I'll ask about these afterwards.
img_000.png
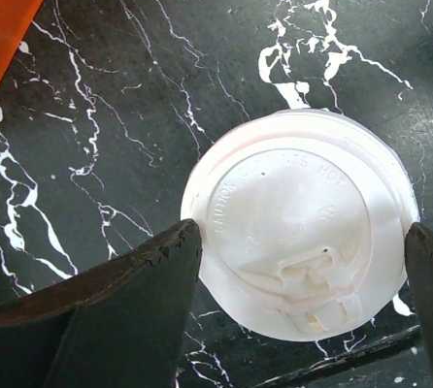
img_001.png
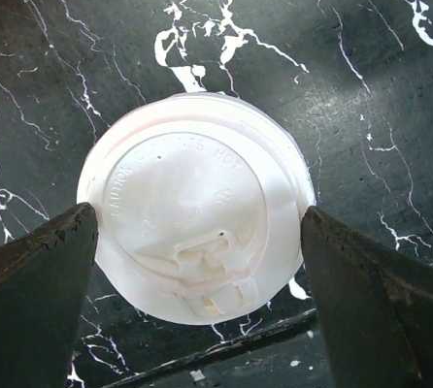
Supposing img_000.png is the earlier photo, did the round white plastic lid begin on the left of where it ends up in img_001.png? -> no
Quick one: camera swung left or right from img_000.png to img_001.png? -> right
